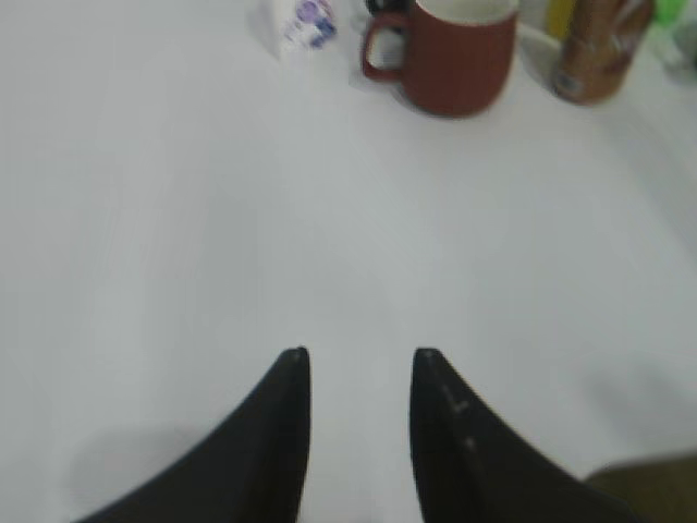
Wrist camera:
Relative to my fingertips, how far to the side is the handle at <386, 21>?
right 24 millimeters
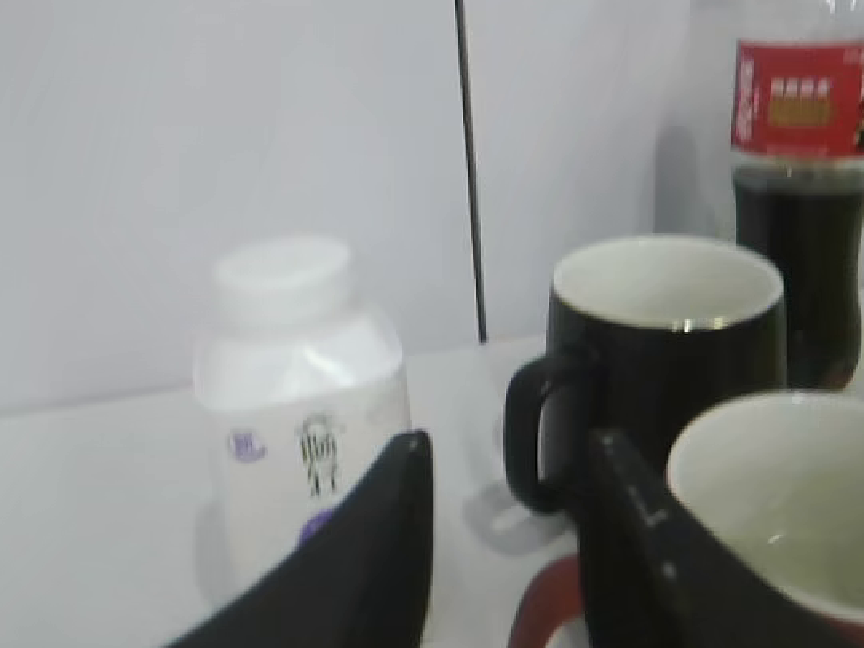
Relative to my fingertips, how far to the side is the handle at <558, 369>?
right 20 millimeters
